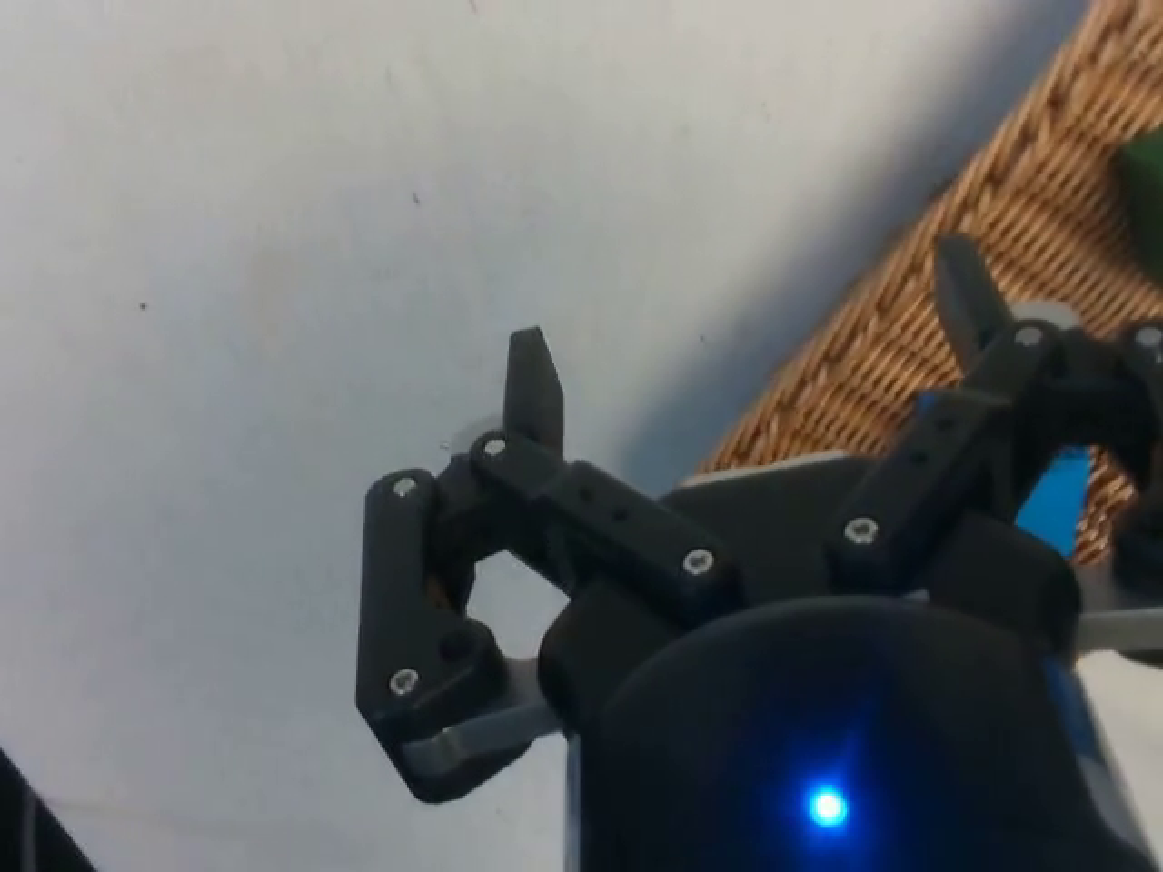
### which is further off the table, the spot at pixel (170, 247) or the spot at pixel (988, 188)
spot at pixel (988, 188)

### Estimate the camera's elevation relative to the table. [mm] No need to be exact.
375

